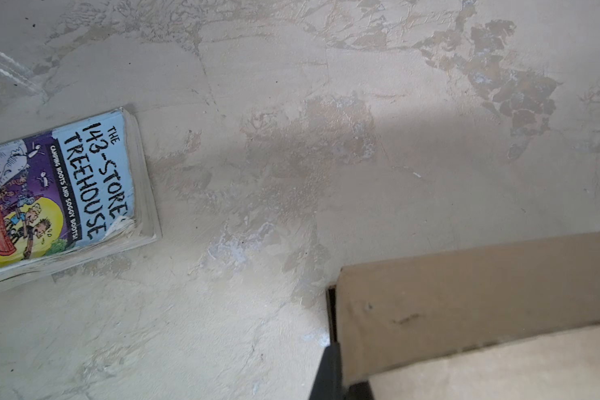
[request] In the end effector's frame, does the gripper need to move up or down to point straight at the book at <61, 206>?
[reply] down
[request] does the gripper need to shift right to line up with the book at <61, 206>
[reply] no
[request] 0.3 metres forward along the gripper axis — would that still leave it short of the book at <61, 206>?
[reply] no
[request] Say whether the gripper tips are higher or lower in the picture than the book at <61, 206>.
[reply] lower
